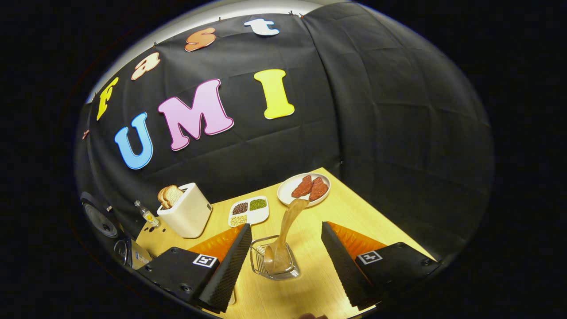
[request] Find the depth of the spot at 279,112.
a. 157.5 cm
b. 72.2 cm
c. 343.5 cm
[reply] b. 72.2 cm
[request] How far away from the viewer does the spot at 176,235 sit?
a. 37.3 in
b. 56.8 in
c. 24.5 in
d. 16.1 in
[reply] d. 16.1 in
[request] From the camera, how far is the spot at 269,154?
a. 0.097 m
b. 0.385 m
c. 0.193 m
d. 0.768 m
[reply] d. 0.768 m
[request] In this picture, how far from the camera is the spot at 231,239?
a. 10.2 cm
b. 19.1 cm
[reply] a. 10.2 cm
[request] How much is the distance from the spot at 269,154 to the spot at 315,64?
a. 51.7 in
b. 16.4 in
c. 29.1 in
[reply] c. 29.1 in
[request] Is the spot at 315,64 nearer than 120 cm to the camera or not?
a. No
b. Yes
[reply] b. Yes
